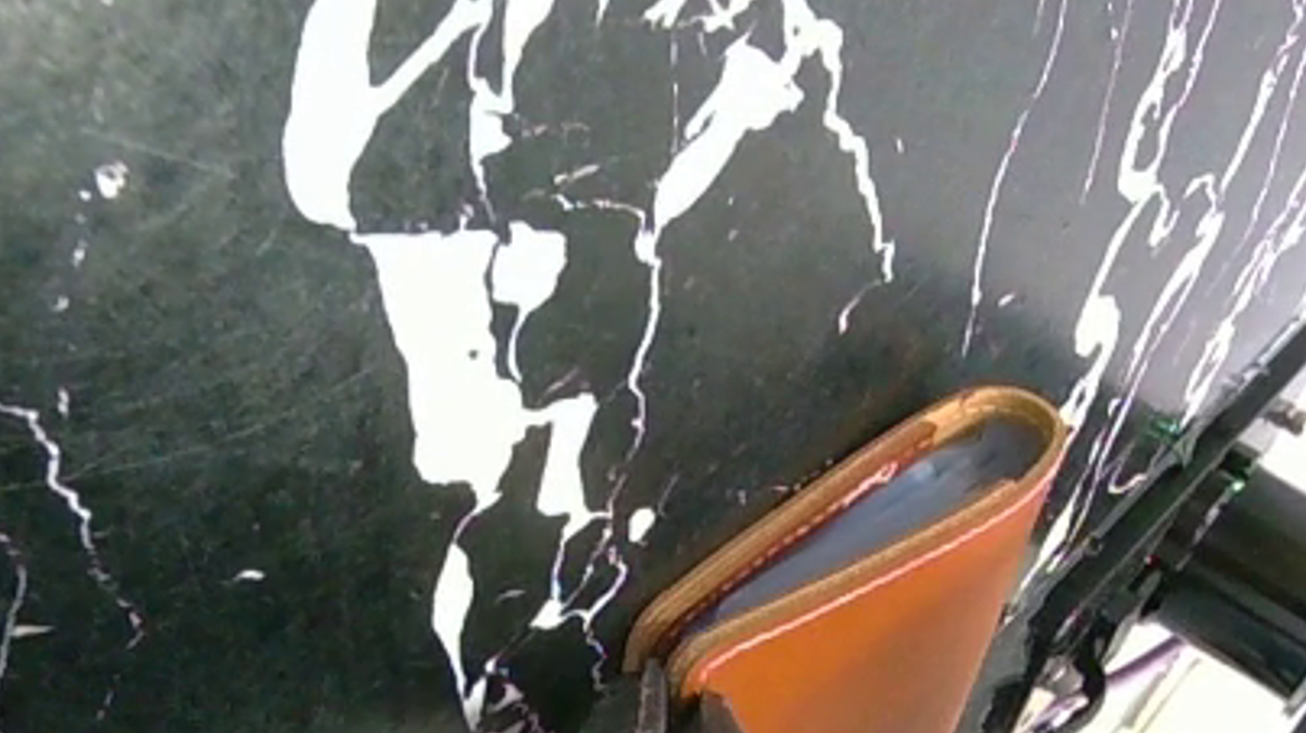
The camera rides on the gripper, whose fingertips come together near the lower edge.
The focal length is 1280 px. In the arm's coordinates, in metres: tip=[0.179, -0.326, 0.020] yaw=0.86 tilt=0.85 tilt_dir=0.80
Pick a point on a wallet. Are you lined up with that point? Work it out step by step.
Wallet: pixel (840, 624)
Spot straight below the gripper: (629, 669)
Gap right in the picture ≈ 0.022 m
Gap up in the picture ≈ 0.000 m
Picture right, in the arm's axes = (cos(yaw), sin(yaw)) = (cos(0.86), sin(0.86)) = (0.652, 0.758)
Picture up, in the arm's axes = (-sin(yaw), cos(yaw)) = (-0.758, 0.652)
Move = gap right · picture right + gap up · picture up = 0.022 · (0.652, 0.758) + 0.000 · (-0.758, 0.652) = (0.014, 0.017) m
New position = tip + move = (0.179, -0.326) + (0.014, 0.017) = (0.193, -0.309) m
Distance to move = √(0.014² + 0.017²) = 0.022 m
Lined up (within 0.02 m)? 0.022 ≥ 0.02, so no
